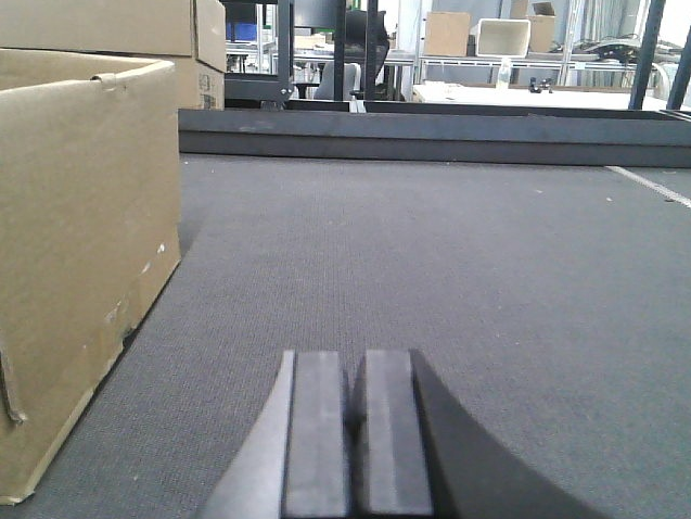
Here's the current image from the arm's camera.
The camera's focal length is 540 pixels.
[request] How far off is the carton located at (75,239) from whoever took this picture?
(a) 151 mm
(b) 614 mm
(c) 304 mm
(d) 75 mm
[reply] (c)
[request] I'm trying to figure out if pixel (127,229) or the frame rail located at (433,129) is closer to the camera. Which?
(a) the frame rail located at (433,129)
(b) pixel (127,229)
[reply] (b)
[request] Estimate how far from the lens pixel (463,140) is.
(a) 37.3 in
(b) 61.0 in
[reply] (a)
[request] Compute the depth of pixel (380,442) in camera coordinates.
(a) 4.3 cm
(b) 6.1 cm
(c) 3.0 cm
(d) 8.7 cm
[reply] (d)
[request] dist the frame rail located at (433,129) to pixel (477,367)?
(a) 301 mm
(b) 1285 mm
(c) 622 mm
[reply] (c)
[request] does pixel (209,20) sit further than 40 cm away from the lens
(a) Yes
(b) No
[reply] (a)
